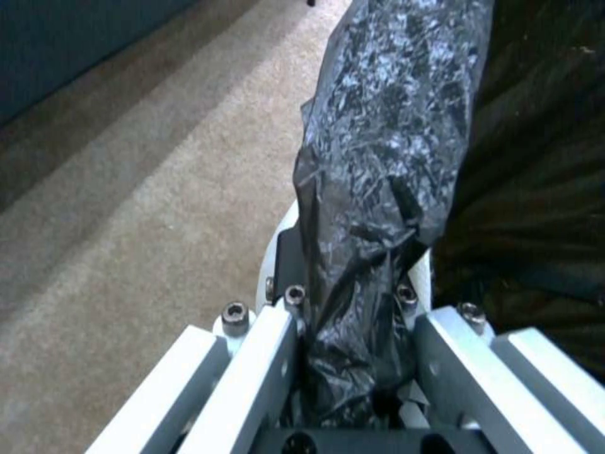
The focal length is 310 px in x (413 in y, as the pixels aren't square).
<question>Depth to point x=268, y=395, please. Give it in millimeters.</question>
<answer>About 73 millimeters.</answer>
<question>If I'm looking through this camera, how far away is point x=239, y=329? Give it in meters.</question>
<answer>0.093 meters from the camera.</answer>
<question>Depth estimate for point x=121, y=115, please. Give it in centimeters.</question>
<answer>Close to 59.0 centimeters.</answer>
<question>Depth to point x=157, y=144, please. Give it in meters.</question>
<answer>Point x=157, y=144 sits about 0.570 meters away.</answer>
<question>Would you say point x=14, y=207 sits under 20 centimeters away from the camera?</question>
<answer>no</answer>
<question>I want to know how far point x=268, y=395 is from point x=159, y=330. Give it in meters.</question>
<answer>The distance is about 0.399 meters.</answer>
